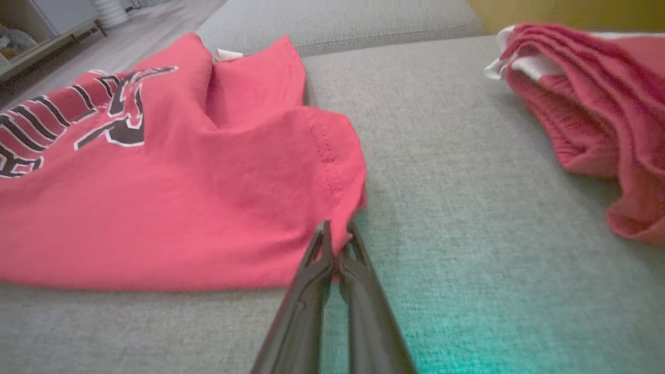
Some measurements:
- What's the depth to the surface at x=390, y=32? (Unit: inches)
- Estimated at 15.3 in.
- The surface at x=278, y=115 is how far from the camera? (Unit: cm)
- I'd say 11.5 cm.
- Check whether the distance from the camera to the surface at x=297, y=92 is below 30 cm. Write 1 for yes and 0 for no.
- 1
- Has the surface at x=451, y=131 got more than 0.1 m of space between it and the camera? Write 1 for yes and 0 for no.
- 1
